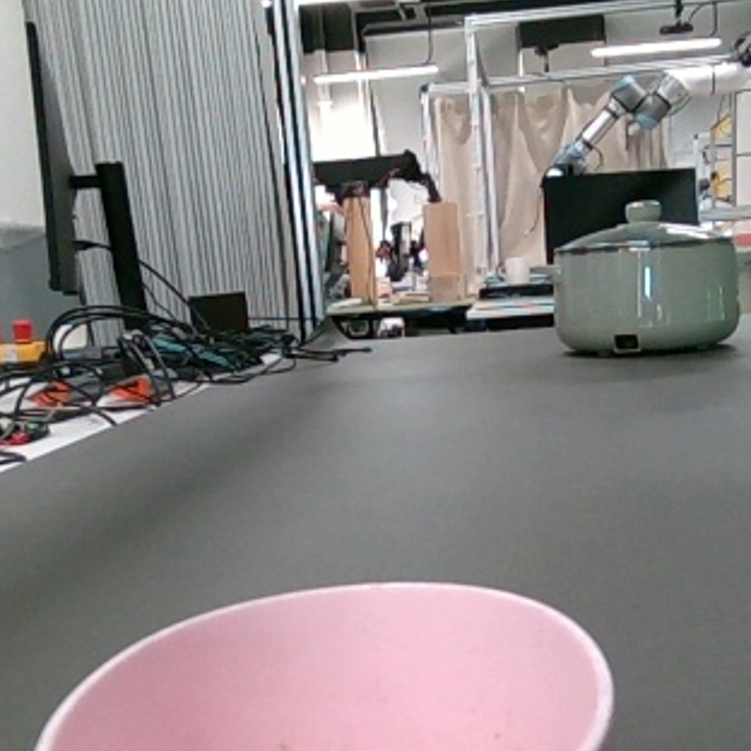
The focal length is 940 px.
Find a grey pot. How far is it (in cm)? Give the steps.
Position in the image: (643, 292)
Edges: (555, 280), (738, 273)
Apparent size = √((738 − 555)² + (280 − 273)²) = 183 px
Actual size ≈ 23.4 cm
Depth = focal length × actual size ÷ apparent size = 940 × 23.4 ÷ 183 = 120.2 cm
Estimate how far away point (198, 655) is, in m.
0.131
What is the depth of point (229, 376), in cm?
136.6
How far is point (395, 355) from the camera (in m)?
1.533
